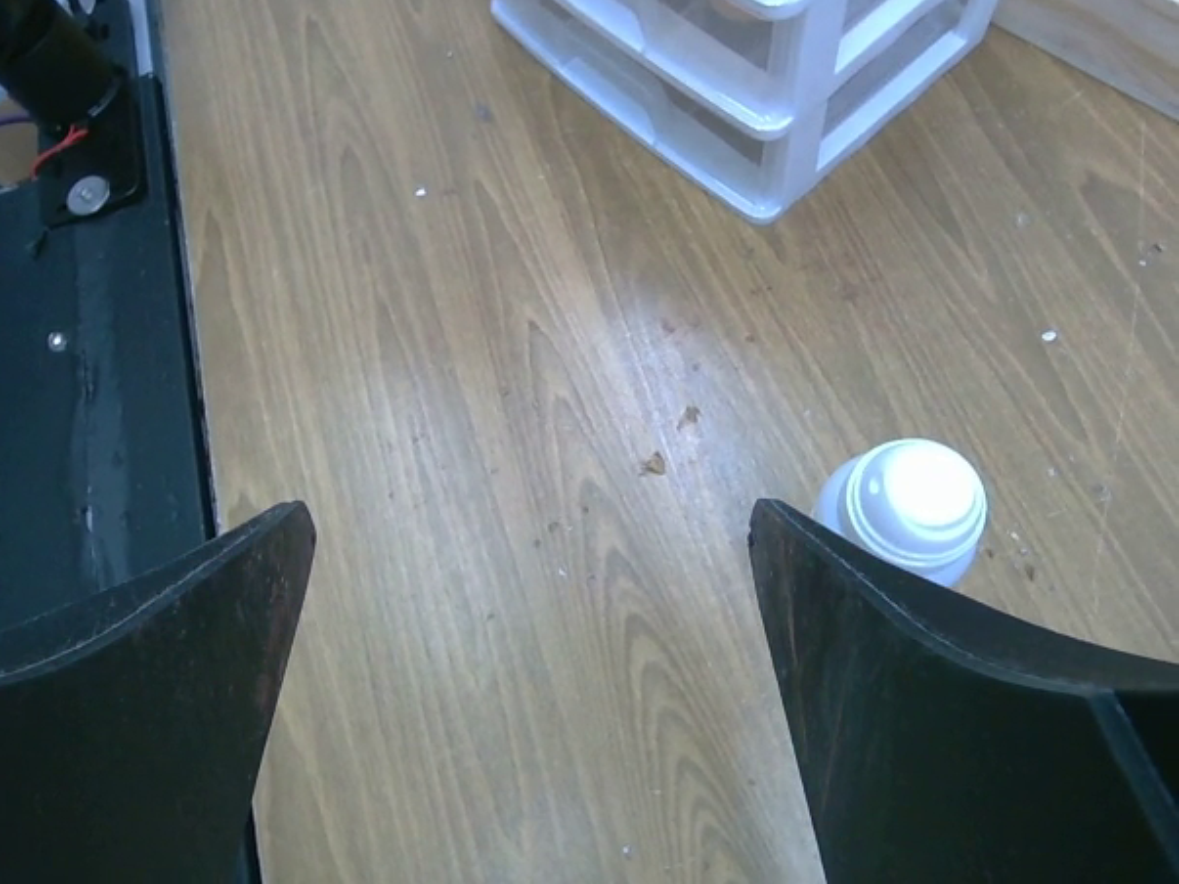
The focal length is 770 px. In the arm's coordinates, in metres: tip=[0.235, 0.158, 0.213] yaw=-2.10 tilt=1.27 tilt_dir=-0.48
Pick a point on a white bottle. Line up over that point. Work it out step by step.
White bottle: at (908, 501)
Where the gripper would land: (623, 638)
Error right in the image ≈ 0.083 m
Error up in the image ≈ 0.012 m
Image right, in the arm's axes = (cos(yaw), sin(yaw)) = (cos(-2.10), sin(-2.10)) = (-0.505, -0.863)
Image up, in the arm's axes = (-sin(yaw), cos(yaw)) = (0.863, -0.505)
Move = error right × image right + error up × image up = 0.083 × (-0.505, -0.863) + 0.012 × (0.863, -0.505) = (-0.032, -0.078) m
Target = tip + move = (0.235, 0.158) + (-0.032, -0.078) = (0.203, 0.080) m
Length of the move = √((-0.032)² + (-0.078)²) = 0.084 m
Lined up to begin with (within 0.02 m)? 0.084 ≥ 0.02, so no
